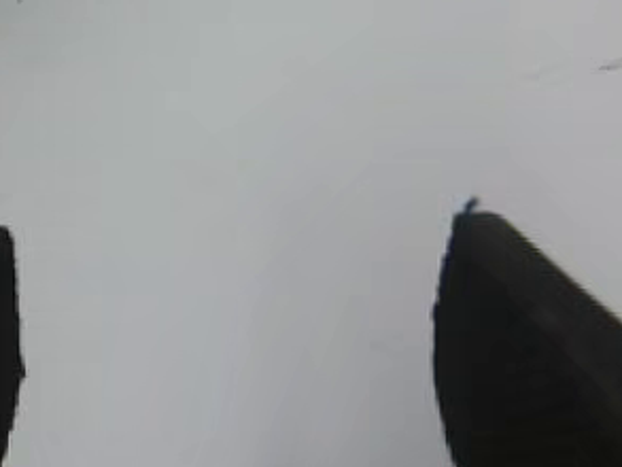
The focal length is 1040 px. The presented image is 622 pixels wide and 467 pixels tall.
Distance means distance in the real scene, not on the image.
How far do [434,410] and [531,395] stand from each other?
26.4 centimetres

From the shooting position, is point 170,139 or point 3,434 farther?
point 170,139

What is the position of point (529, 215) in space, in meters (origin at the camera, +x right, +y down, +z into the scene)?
(0.079, -0.007, 0.387)

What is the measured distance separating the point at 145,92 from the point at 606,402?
348mm

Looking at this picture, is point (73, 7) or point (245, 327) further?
point (73, 7)

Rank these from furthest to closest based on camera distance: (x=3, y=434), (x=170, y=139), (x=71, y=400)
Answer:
(x=170, y=139), (x=71, y=400), (x=3, y=434)

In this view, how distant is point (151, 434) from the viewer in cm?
35.2

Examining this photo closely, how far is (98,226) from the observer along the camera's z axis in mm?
387

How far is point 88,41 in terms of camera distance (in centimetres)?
42.6

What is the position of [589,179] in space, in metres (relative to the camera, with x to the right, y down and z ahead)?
(0.102, -0.021, 0.394)

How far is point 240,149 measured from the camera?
40.1 centimetres

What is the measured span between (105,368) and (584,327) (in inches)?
11.22

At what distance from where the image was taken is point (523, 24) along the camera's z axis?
42.7cm

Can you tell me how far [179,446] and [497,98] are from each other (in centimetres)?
17.8

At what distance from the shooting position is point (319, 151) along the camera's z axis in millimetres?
400

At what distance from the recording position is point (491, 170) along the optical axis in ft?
1.299

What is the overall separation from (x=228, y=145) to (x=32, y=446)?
0.426 feet

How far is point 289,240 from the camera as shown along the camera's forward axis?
0.384 metres

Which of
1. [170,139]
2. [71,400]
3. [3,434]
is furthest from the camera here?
[170,139]

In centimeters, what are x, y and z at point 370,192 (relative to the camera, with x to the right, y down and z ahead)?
(2.2, -1.6, 39.2)

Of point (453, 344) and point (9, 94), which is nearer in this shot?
point (453, 344)

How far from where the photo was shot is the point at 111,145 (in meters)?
0.403

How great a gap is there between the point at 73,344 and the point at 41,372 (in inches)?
0.54
